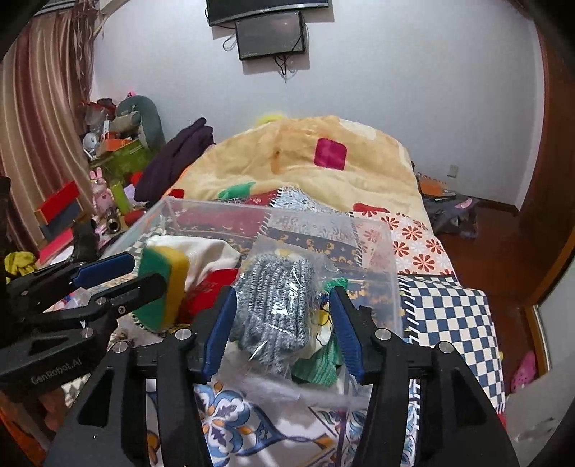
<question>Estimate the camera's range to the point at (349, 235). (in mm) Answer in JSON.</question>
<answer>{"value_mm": 214}</answer>
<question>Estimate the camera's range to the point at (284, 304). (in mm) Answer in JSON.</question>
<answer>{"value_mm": 116}</answer>
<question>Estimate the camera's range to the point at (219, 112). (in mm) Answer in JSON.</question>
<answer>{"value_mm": 1321}</answer>
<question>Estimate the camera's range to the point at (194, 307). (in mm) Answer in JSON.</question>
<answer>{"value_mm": 155}</answer>
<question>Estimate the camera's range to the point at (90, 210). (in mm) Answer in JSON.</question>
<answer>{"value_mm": 1148}</answer>
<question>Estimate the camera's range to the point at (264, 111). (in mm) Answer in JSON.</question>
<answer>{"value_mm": 1274}</answer>
